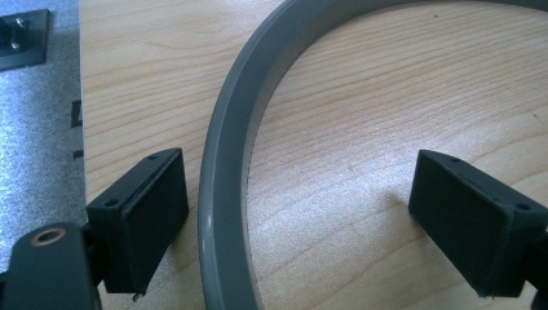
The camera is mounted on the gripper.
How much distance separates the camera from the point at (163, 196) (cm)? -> It's 7.7 cm away.
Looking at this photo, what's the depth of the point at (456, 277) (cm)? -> Roughly 9.2 cm from the viewpoint.
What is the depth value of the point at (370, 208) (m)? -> 0.103 m from the camera.
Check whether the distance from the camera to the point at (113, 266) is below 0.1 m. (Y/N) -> Y.
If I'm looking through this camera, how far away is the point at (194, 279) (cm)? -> The point at (194, 279) sits about 9.2 cm away.
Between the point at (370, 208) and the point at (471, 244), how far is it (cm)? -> I get 3.7 cm.
